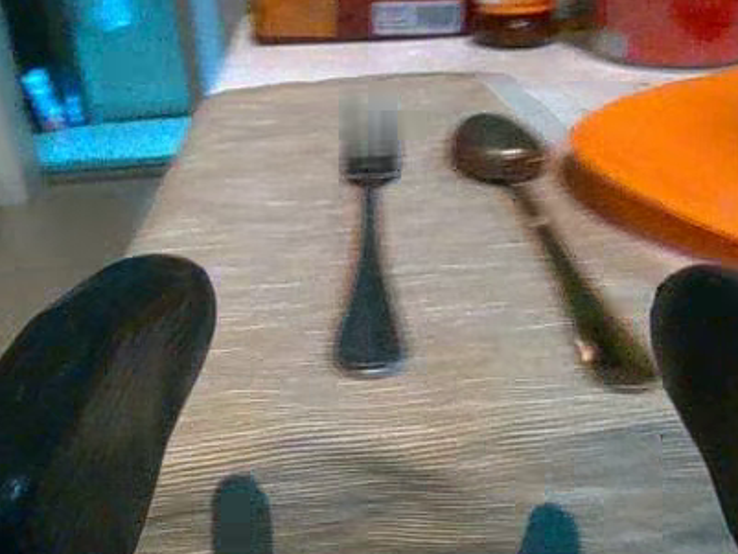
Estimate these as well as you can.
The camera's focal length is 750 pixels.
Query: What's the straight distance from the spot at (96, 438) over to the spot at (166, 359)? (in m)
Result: 0.020
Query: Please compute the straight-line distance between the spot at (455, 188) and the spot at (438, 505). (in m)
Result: 0.151
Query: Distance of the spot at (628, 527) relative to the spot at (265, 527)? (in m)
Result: 0.086
